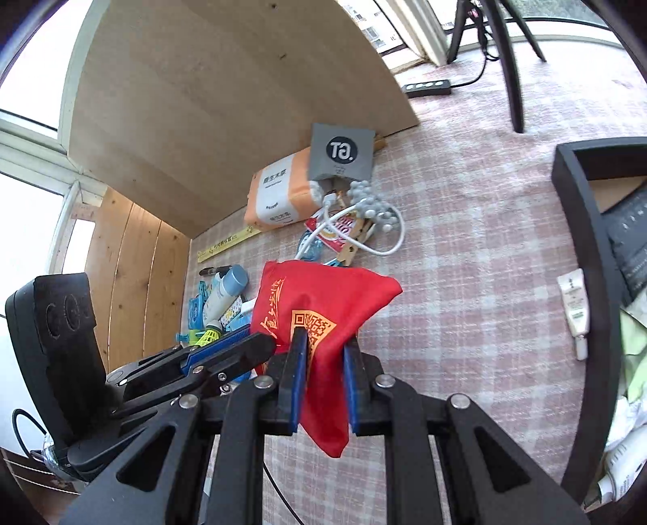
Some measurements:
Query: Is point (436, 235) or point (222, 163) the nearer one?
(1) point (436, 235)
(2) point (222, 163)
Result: 1
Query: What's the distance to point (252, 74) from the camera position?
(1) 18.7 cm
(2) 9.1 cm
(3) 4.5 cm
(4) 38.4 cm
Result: 1
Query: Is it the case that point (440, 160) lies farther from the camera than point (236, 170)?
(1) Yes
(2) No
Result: 2
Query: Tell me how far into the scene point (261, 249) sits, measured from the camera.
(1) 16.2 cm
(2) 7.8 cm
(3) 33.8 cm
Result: 3
